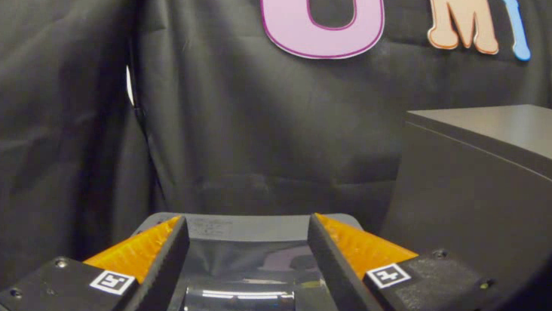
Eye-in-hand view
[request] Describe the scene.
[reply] Two gripper fingers with orange parts and black-and-white square markers reach in from the bottom, in front of a grey-rimmed dark object. A wrinkled black backdrop hangs behind, with colourful letters along the top. A dark boxy object with a flat grey top stands on the right.
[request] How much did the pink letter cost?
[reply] Can't tell from a photo.
[request] How far would I have to move to get from the spot at x=149, y=197 to the black cloth wall at pixel x=64, y=65 in a straight line? Report lengths in inches. Roughly is fine.
[reply] The spot at x=149, y=197 and the black cloth wall at pixel x=64, y=65 sit about 15 in from each other.
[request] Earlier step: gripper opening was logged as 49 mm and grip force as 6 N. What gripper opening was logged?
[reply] The logged gripper opening was 49 mm.
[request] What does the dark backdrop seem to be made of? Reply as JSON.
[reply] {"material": "fabric"}
